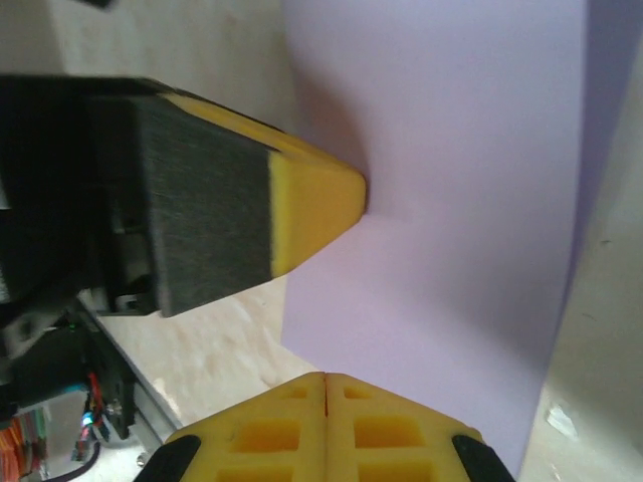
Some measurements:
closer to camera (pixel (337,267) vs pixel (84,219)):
pixel (84,219)
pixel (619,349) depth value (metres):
0.087
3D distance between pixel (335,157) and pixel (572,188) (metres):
0.071
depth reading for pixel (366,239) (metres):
0.133
